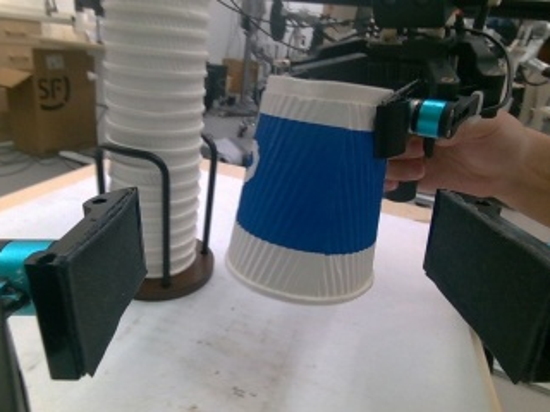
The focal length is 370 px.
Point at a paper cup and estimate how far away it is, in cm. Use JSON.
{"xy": [299, 254], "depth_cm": 15.5}
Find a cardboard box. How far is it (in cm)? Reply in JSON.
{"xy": [52, 91], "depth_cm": 226.0}
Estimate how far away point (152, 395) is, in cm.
23.5
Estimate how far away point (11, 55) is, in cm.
241.3
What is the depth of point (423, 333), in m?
0.32
